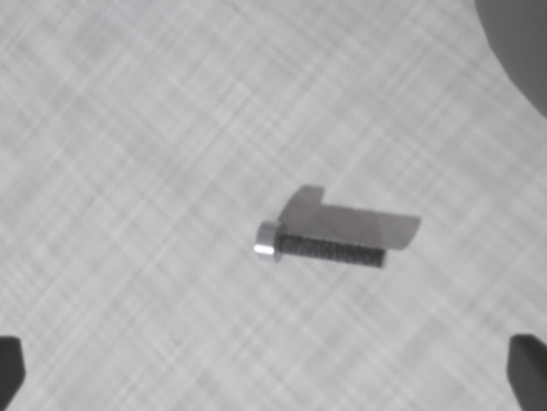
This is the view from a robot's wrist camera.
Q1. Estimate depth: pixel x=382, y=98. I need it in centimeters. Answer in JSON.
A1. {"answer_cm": 24.2}

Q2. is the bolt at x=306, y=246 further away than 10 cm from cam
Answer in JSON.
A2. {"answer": true}

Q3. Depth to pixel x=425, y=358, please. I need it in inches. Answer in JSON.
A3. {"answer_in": 8.8}

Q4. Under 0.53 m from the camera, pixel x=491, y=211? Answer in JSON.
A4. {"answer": true}

